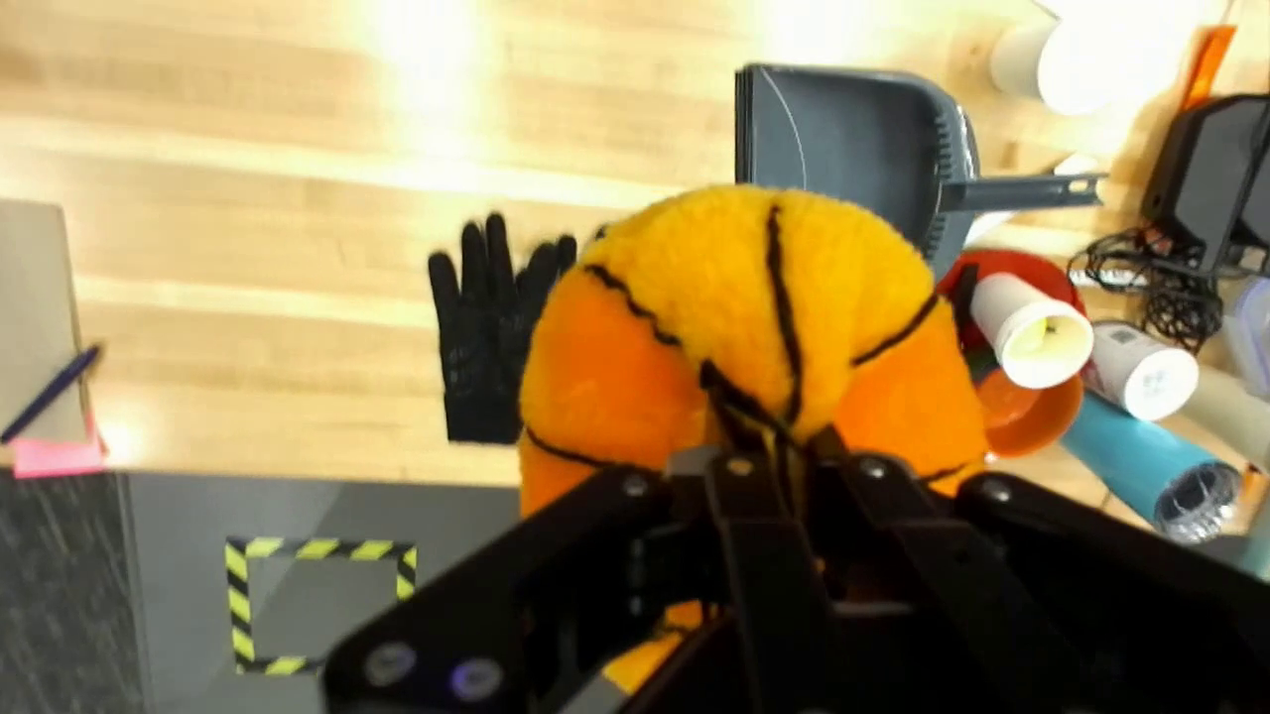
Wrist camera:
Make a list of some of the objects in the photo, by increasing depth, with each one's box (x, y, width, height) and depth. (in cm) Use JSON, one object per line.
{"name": "white paper cup", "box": [990, 19, 168, 96], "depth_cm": 60.3}
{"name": "pink sticky note", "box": [10, 416, 95, 63], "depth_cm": 67.1}
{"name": "black glove", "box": [429, 213, 147, 231], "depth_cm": 67.6}
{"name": "blue cylindrical bottle", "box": [1062, 392, 178, 150], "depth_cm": 67.7}
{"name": "white paper cup", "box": [970, 274, 123, 116], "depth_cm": 68.0}
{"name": "white paper cup", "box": [1082, 321, 118, 100], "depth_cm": 69.5}
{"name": "gray dustpan", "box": [736, 65, 367, 213], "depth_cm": 69.6}
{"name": "black electronic device", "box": [1142, 94, 128, 182], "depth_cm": 69.7}
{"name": "red bowl", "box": [937, 250, 149, 101], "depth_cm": 73.7}
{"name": "black cable", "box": [1068, 228, 155, 125], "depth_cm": 77.3}
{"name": "orange bowl", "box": [976, 369, 108, 89], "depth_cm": 77.4}

